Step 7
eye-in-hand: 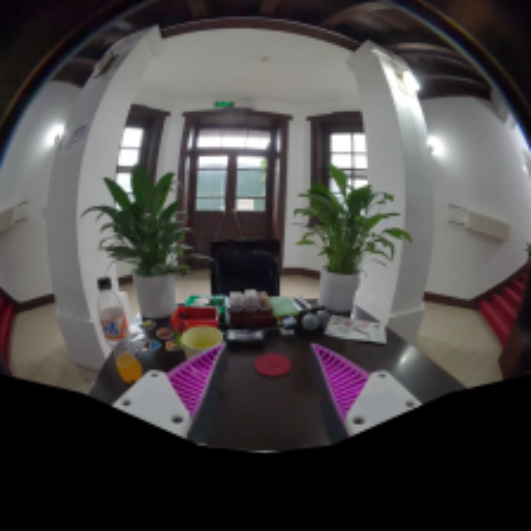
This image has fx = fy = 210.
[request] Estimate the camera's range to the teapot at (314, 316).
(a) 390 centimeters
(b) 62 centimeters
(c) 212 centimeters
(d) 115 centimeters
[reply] (b) 62 centimeters
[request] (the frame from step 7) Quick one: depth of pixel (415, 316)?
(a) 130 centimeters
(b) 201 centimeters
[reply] (a) 130 centimeters
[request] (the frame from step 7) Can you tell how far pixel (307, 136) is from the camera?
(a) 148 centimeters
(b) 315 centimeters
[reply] (b) 315 centimeters
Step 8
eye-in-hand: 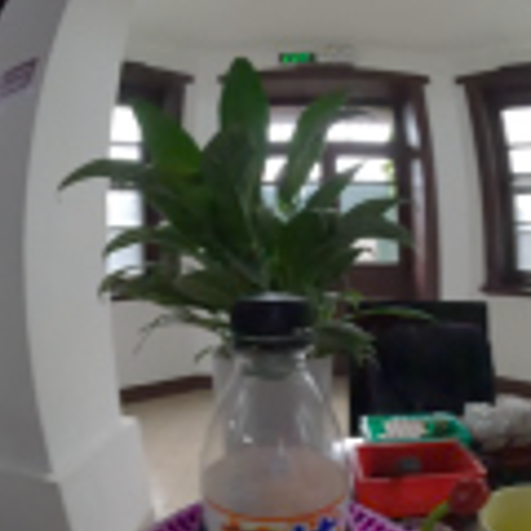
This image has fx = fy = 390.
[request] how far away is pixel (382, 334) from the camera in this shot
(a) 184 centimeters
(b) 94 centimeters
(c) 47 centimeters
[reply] (b) 94 centimeters
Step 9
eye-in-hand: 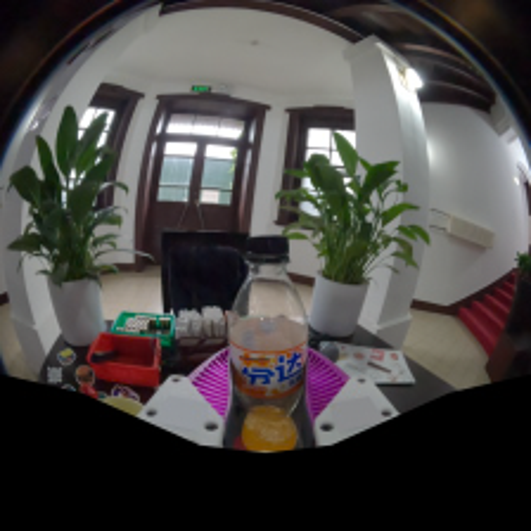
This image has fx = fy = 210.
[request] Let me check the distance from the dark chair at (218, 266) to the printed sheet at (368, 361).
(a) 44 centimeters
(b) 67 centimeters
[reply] (b) 67 centimeters
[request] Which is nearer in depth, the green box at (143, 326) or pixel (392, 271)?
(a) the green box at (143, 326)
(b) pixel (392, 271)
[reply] (a) the green box at (143, 326)
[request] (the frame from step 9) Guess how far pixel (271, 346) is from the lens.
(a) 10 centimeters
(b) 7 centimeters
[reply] (a) 10 centimeters
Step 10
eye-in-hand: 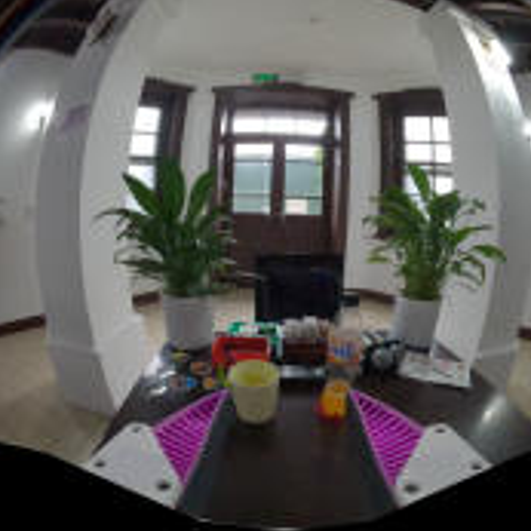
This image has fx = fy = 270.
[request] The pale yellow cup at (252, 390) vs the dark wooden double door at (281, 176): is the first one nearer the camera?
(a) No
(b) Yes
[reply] (b) Yes
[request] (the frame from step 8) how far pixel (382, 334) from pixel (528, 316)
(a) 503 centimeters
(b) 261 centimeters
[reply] (b) 261 centimeters
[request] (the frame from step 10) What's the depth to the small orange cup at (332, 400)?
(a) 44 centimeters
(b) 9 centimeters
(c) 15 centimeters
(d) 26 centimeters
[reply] (a) 44 centimeters
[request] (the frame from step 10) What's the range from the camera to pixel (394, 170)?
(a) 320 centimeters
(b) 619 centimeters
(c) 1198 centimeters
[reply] (a) 320 centimeters
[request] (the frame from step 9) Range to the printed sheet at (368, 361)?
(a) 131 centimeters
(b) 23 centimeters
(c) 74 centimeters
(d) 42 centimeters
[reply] (d) 42 centimeters
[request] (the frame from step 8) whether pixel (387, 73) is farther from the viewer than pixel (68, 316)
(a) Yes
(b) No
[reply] (a) Yes
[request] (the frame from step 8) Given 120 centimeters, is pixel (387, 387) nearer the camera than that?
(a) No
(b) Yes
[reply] (b) Yes
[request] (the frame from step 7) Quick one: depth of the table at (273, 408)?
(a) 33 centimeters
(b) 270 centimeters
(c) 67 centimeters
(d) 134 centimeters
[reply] (a) 33 centimeters
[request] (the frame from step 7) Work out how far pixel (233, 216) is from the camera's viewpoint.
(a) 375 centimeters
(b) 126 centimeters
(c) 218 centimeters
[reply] (a) 375 centimeters
